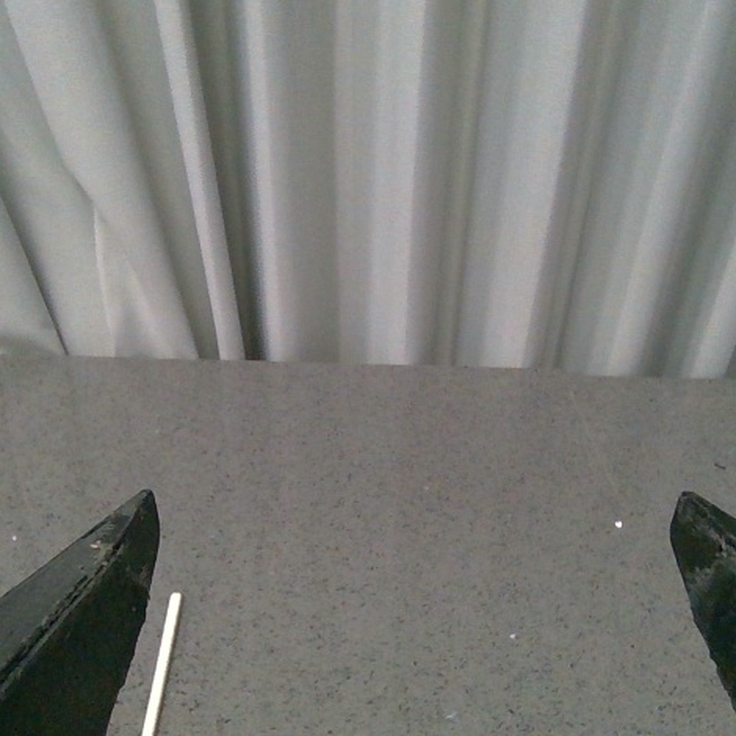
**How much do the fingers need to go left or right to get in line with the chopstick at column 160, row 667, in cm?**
12.5 cm to the left to line up with the chopstick at column 160, row 667.

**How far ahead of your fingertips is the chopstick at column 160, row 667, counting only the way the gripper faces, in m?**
0.160 m or so.

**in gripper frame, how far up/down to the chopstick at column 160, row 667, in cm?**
The TCP, moving up or down in the gripper's own frame to center on the chopstick at column 160, row 667, needs to go 27.9 cm down.

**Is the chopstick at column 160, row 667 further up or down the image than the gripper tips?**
The chopstick at column 160, row 667 is further down in the image.

